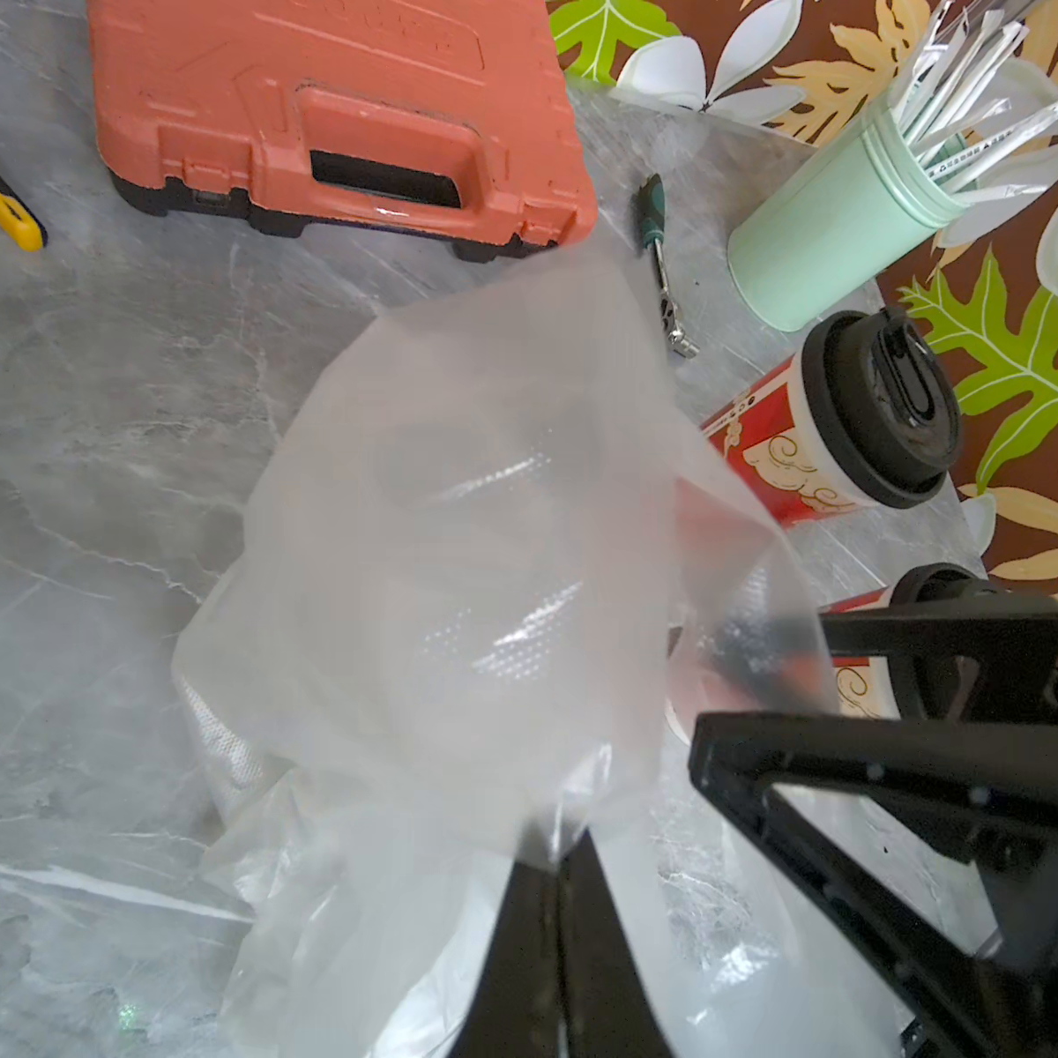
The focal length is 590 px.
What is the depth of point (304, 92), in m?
0.30
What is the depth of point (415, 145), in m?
0.34
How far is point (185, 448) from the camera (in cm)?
28.4
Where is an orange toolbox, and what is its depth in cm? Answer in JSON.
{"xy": [282, 115], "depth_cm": 29.0}
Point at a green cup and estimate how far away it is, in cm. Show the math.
Pixel: (858, 207)
Edges: (794, 174), (871, 277)
Size in the image = sqrt((871 - 794)^2 + (277 - 174)^2) = 129 px
Actual size ≈ 9.8 cm
Depth = focal length * actual size / size in the image = 590 * 9.8 / 129 = 44.8 cm
